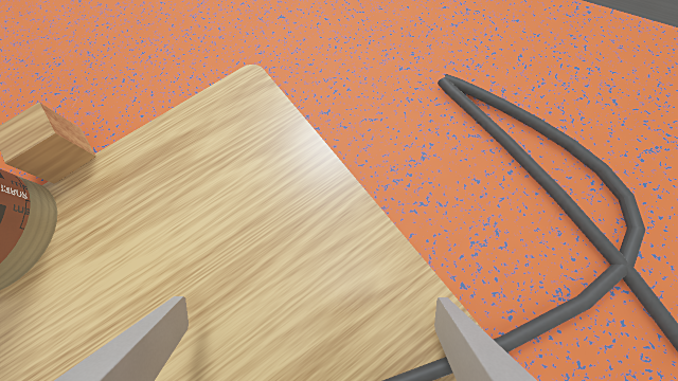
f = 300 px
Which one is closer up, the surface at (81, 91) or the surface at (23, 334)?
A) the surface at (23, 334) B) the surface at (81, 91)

A) the surface at (23, 334)

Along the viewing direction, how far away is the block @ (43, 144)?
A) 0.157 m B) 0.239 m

A) 0.157 m

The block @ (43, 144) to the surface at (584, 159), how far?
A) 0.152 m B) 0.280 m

B) 0.280 m

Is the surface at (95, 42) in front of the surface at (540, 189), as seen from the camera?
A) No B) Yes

A) No

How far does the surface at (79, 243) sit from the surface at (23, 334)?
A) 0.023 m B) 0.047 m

B) 0.047 m

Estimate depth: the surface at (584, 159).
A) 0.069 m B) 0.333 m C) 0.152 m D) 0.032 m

C) 0.152 m

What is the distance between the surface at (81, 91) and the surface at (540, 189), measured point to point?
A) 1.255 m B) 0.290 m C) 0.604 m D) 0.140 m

B) 0.290 m

